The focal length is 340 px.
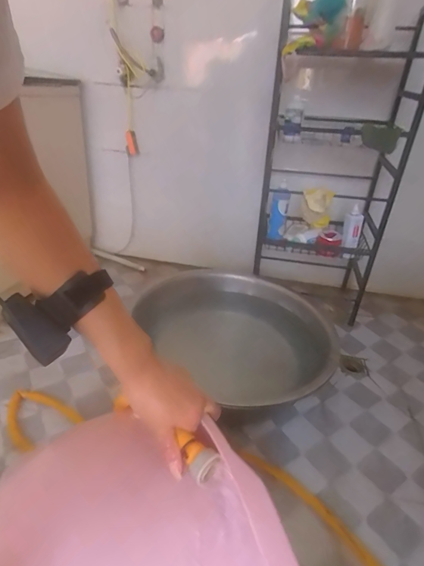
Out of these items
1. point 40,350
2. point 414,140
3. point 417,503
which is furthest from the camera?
point 414,140

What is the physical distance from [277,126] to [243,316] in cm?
76.9

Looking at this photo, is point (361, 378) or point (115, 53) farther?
point (115, 53)

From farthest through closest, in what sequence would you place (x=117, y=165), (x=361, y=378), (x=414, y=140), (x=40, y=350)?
(x=117, y=165) → (x=361, y=378) → (x=414, y=140) → (x=40, y=350)

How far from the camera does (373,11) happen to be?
1.054 m

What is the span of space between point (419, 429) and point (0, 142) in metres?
1.308

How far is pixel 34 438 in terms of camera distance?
3.369 feet

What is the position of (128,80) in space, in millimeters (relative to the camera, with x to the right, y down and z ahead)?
(-364, -880, 1474)

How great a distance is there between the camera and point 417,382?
1.274m

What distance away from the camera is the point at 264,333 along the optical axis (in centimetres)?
137.2

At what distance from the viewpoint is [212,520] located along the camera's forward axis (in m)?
0.327

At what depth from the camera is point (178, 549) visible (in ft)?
1.002

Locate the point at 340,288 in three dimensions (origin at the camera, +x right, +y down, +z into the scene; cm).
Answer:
(66.4, 2.9, 174.3)

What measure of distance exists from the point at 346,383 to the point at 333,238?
576mm

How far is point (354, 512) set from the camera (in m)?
0.858

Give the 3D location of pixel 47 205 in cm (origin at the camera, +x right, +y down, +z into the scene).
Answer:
(-15.0, -7.0, 30.9)

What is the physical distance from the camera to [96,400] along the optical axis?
1.131m

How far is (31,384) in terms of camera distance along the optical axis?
1.158 meters

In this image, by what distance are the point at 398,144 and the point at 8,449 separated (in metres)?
1.516

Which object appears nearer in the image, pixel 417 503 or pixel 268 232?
pixel 417 503

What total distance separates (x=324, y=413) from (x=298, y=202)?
30.25 inches

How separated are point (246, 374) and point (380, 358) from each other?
533 millimetres

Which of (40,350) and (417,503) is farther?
(417,503)
